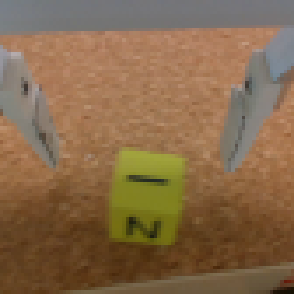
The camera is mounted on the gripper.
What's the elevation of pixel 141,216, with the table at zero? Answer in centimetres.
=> 2.8 centimeters.
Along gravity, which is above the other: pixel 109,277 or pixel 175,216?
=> Pixel 175,216.
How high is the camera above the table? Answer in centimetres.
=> 18.2 centimeters.
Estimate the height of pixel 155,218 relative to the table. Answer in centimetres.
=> 2.7 centimeters.
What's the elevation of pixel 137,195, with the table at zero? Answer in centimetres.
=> 3.4 centimeters.
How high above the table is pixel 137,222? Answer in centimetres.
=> 2.2 centimeters.
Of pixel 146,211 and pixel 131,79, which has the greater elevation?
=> Pixel 146,211.
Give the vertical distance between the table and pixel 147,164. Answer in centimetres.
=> 3.6 centimeters.
